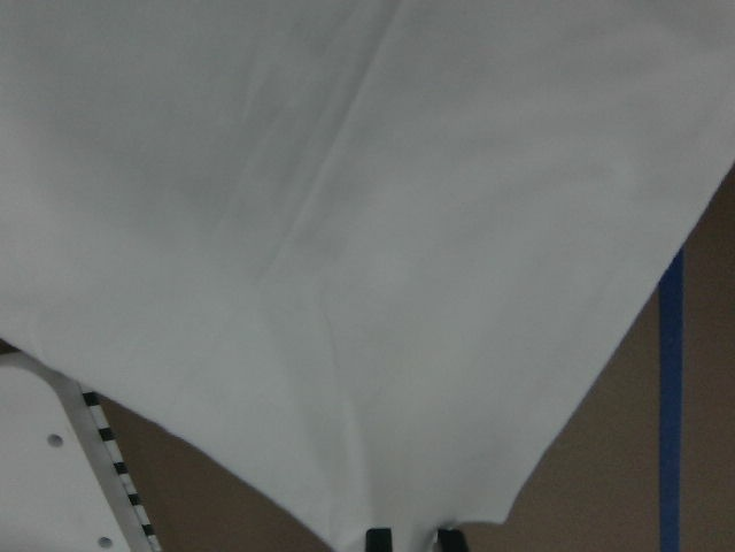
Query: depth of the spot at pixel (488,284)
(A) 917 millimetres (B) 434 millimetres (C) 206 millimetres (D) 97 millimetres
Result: C
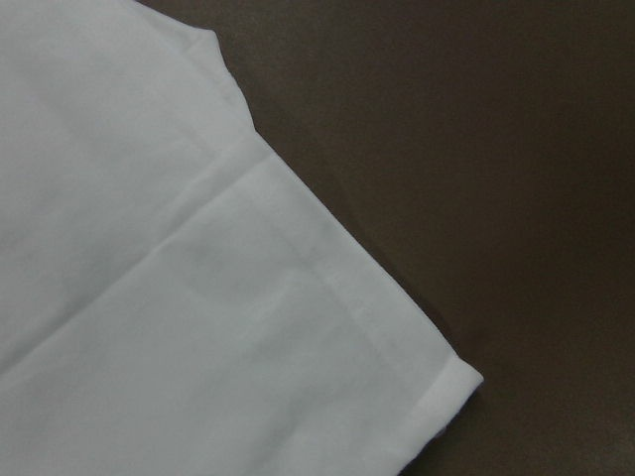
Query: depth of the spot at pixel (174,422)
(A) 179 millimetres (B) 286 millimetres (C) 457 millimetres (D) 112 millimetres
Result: A
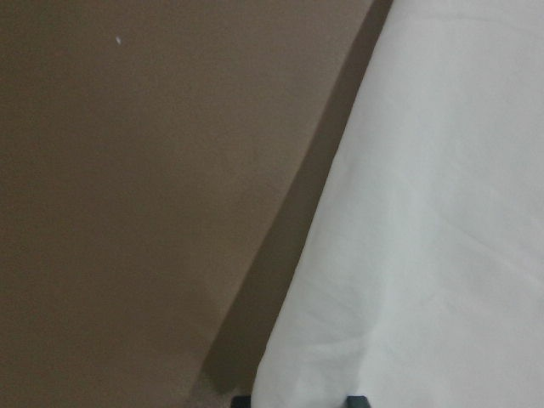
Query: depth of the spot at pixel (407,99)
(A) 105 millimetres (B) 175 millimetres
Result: B
